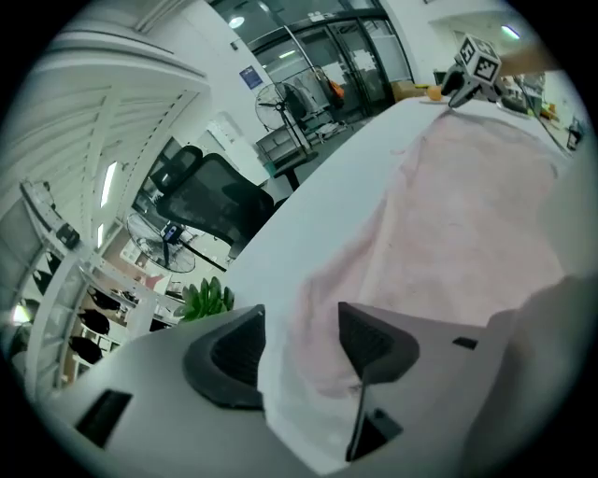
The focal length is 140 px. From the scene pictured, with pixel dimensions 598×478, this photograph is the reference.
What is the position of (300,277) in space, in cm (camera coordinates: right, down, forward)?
(0.1, 4.8, 16.1)

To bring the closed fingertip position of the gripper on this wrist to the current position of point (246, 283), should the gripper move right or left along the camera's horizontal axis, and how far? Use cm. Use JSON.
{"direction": "left", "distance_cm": 8.8}

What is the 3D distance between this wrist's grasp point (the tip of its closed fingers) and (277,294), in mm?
63

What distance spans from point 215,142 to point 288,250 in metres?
3.125

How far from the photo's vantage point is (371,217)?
0.526ft

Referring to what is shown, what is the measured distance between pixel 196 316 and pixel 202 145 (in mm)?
3277

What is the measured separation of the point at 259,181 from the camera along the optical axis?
9.149ft

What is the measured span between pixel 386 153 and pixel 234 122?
3.167 metres

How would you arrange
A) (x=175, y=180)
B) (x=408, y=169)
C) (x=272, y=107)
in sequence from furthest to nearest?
1. (x=272, y=107)
2. (x=175, y=180)
3. (x=408, y=169)

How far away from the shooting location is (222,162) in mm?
752

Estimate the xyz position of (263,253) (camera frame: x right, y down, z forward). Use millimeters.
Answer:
(-59, 26, 220)

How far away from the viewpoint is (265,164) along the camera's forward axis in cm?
258.6

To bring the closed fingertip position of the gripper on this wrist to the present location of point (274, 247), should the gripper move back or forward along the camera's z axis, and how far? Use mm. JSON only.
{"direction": "forward", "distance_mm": 104}

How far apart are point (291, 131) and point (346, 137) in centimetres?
108.1

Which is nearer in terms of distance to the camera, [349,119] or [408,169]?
[408,169]

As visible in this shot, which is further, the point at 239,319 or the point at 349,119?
the point at 349,119

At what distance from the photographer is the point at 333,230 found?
17.9 centimetres

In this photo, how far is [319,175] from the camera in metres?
0.284

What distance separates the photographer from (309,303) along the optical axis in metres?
0.137

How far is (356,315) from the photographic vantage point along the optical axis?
2.73 inches

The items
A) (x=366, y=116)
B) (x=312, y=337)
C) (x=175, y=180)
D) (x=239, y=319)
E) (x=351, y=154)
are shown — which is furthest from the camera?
(x=366, y=116)

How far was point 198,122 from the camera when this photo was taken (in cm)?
197.3

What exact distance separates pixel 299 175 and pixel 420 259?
2322mm

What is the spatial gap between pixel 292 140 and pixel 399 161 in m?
3.060

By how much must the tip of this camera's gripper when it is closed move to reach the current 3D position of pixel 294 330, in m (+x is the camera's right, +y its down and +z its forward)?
(-0.013, 0.040, 0.016)

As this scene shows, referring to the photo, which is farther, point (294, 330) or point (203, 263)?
point (203, 263)

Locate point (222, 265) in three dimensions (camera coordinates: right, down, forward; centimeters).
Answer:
(-124.3, 46.2, 208.9)
